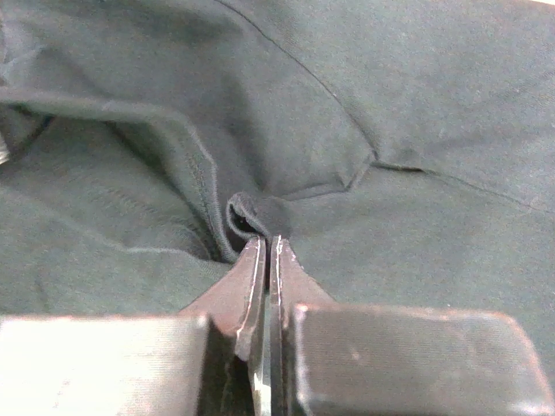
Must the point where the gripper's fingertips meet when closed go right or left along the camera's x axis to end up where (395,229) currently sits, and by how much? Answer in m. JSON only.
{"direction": "right", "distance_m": 0.071}

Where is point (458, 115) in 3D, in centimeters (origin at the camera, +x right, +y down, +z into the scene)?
(9.2, -4.7, 19.1)

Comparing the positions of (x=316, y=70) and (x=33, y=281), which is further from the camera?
(x=33, y=281)

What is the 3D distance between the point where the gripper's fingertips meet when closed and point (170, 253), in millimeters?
93

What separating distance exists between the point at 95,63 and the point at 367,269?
0.192 m

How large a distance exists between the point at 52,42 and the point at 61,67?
1.6 cm

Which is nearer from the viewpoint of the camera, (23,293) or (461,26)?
(461,26)

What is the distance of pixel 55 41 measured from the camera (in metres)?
0.201

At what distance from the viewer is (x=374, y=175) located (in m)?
0.205

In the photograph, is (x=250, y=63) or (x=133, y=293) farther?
(x=133, y=293)

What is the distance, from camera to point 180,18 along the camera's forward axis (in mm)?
191

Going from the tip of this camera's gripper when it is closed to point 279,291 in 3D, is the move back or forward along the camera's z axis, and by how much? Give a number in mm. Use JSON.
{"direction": "back", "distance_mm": 57}

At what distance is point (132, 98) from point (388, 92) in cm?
13.6

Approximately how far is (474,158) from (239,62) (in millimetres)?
132

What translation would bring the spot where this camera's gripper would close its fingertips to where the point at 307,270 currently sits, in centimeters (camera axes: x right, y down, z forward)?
(2.3, 2.0, 6.9)

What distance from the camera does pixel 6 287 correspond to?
0.213 meters

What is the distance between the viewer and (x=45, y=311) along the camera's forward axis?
217 mm

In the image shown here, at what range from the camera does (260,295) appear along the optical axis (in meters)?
0.096

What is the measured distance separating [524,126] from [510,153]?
1.5cm

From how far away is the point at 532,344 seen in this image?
0.213 meters

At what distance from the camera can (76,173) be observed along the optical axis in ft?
0.658

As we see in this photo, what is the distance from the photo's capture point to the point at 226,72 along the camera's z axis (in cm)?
19.7

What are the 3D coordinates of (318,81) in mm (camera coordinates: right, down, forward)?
(21, -65, 191)

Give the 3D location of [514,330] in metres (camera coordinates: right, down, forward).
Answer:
(0.022, 0.011, 0.034)

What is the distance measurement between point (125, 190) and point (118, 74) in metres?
0.065
